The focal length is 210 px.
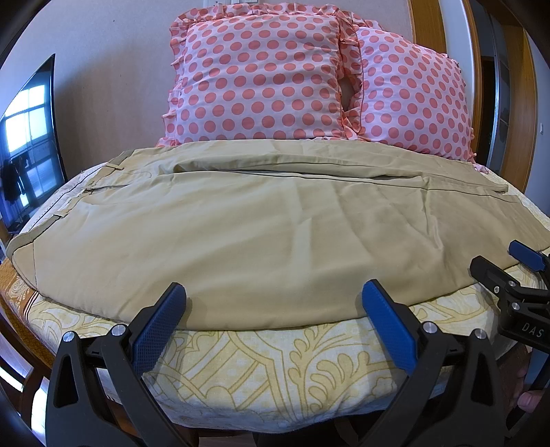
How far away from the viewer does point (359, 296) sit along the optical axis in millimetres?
109

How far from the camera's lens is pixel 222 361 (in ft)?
0.273

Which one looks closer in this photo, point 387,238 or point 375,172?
point 387,238

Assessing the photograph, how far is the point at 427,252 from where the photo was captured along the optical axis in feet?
0.422

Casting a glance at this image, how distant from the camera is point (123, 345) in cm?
5.4

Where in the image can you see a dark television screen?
(31, 137)

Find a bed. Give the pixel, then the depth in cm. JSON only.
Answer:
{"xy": [275, 371], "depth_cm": 8.0}

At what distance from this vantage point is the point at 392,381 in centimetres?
6.8

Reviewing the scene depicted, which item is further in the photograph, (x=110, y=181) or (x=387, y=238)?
(x=110, y=181)

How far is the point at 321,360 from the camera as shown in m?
0.084

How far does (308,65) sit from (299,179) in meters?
0.353

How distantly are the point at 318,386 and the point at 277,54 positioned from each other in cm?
56.2

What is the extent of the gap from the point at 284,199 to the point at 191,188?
109 mm

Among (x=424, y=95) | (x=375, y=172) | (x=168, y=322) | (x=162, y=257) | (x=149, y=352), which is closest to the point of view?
(x=149, y=352)

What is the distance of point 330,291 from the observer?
11.2cm

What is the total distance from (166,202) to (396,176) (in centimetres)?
29.9

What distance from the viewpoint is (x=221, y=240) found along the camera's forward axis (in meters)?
0.154

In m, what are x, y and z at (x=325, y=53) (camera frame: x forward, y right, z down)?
(0.387, 0.126, -0.417)

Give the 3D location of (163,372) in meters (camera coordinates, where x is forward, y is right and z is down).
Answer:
(0.073, -0.054, 0.072)

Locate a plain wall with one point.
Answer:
(102,69)
